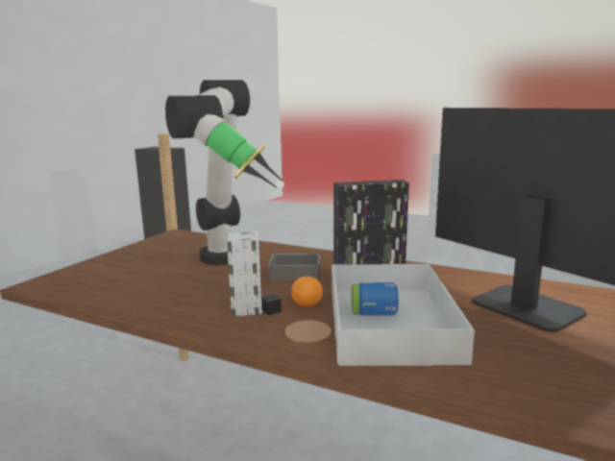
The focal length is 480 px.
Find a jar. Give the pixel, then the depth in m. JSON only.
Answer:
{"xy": [375, 299], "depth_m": 1.111}

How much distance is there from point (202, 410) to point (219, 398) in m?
0.111

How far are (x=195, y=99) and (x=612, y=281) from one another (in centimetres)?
101.2

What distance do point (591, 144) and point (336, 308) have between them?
0.632m

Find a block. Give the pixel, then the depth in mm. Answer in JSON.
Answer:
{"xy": [271, 304], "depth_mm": 1163}

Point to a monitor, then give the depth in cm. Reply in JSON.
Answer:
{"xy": [530, 200], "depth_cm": 110.1}

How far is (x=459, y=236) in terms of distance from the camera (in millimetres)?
1311

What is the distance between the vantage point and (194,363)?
8.409 feet

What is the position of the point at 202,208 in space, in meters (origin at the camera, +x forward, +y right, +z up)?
(1.499, -0.328, 0.067)

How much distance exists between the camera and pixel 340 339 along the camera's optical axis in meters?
0.930

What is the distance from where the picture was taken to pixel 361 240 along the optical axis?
1336mm

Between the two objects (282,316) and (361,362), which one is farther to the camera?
(282,316)

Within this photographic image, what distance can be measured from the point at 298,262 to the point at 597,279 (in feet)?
2.596

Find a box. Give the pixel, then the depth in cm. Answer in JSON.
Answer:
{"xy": [370, 222], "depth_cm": 132.7}

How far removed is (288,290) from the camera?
51.85 inches

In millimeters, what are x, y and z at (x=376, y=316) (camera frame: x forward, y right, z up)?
(1147, 164, -205)

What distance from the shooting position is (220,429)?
2.046 m

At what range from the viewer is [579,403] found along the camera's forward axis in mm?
817

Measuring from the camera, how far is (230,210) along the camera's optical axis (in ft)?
4.961

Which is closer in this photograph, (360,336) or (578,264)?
(360,336)

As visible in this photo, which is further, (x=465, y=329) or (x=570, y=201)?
(x=570, y=201)
